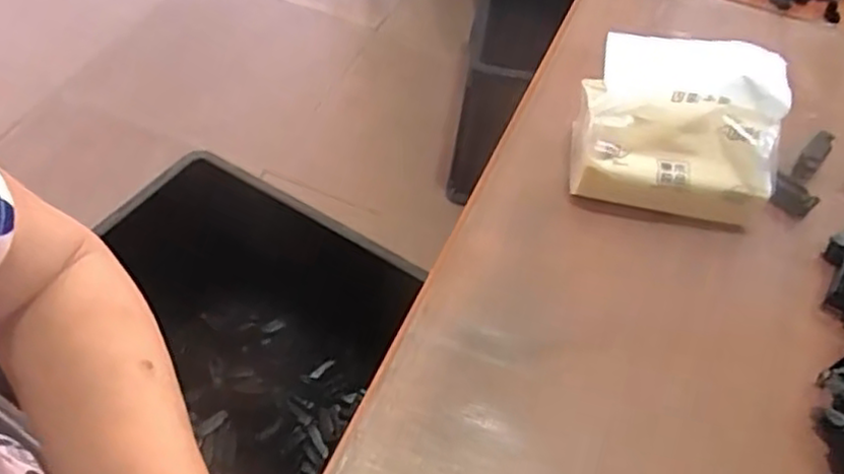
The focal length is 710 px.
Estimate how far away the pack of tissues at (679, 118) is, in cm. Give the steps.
Endpoints: (579, 106), (778, 145)
Actual size: about 15.2 cm
Size in pixels = sqrt((778 - 579)^2 + (145 - 106)^2) = 203 px
Depth = focal length * actual size / size in pixels = 710 * 15.2 / 203 = 53.2 cm
